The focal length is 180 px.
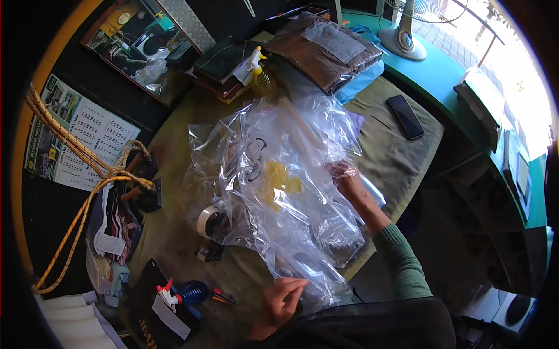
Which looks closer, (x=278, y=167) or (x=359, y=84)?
(x=278, y=167)

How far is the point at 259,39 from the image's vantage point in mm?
643

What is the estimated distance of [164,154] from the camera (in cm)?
64.5

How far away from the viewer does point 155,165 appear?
2.084ft

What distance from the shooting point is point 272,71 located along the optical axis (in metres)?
0.55

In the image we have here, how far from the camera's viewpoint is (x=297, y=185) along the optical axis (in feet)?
1.37

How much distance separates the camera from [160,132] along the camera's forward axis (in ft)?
2.20

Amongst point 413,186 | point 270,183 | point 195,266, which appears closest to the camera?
point 270,183

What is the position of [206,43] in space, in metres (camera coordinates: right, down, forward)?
(-0.372, -0.663, 0.576)

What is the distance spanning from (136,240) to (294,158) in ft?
2.47

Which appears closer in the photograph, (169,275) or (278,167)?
(278,167)

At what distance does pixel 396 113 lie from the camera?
48.5 cm

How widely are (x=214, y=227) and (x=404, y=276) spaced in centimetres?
44.8

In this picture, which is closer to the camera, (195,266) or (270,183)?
(270,183)

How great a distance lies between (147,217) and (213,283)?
1.347 ft

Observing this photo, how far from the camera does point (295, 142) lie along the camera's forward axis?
0.50 m

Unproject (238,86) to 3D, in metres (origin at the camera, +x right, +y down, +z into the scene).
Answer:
(-0.169, -0.353, 0.556)

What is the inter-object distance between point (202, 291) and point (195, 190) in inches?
13.54

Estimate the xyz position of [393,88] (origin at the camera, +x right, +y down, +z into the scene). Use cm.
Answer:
(38.6, -34.7, 49.0)

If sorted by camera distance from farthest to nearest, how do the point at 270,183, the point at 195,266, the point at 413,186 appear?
the point at 195,266 → the point at 413,186 → the point at 270,183

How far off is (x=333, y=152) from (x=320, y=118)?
10.7 centimetres

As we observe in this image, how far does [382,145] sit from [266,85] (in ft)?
1.37

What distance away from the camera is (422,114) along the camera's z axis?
0.47m
